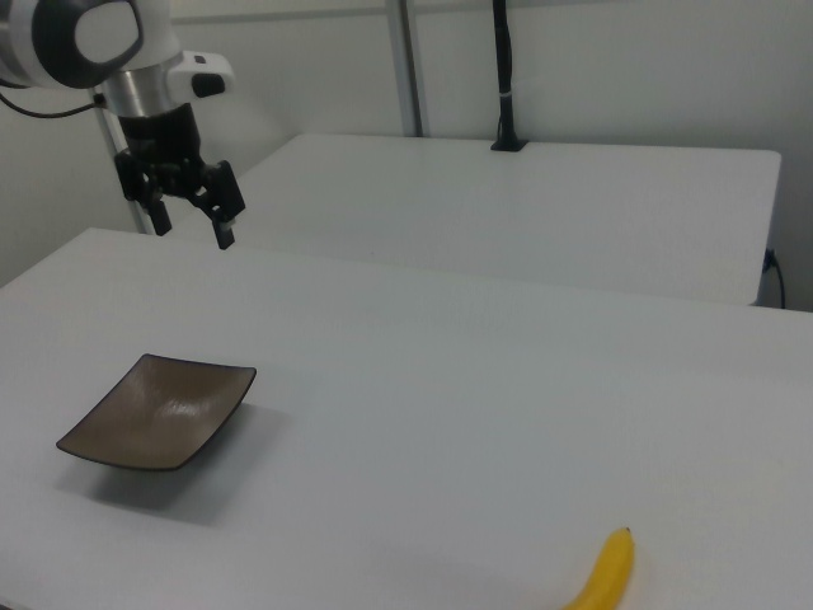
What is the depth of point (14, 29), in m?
0.63
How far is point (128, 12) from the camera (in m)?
0.68
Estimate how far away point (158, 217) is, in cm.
90.3
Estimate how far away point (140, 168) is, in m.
0.86
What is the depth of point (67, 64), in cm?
64.9
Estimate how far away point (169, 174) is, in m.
0.84
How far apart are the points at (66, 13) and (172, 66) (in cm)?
13.4
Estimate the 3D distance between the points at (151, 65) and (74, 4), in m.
0.11
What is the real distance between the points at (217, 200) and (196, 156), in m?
0.05
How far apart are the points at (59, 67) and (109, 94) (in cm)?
11.1
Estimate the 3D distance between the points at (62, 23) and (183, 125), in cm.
17.9
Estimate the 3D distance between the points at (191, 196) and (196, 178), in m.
0.02
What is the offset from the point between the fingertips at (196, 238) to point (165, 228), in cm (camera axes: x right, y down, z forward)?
-4.0, -1.3, 1.4
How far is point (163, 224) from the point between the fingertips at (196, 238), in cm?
4.6
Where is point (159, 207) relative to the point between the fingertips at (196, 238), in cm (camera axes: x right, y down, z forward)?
-4.3, -3.5, -0.2
